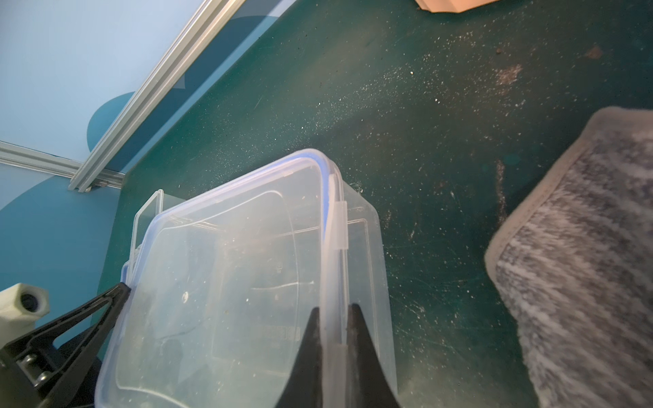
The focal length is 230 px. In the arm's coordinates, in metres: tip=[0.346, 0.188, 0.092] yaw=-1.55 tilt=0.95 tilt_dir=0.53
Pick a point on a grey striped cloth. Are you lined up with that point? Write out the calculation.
Grey striped cloth: pixel (582, 254)
Spot straight below the gripper: (397, 303)
Offset right in the image: about 0.094 m
Offset up in the image: about 0.026 m
Image right, in the arm's axes = (cos(yaw), sin(yaw)) = (cos(-1.55), sin(-1.55)) = (0.021, -1.000)
Image up, in the arm's axes = (-sin(yaw), cos(yaw)) = (1.000, 0.021)
Move = offset right * image right + offset up * image up = 0.094 * (0.021, -1.000) + 0.026 * (1.000, 0.021) = (0.028, -0.093) m
Target = tip + move = (0.346, 0.188) + (0.028, -0.093) = (0.374, 0.095) m
Distance to move = sqrt(0.028^2 + (-0.093)^2) = 0.097 m
Lined up (within 0.02 m)? 0.097 >= 0.02, so no
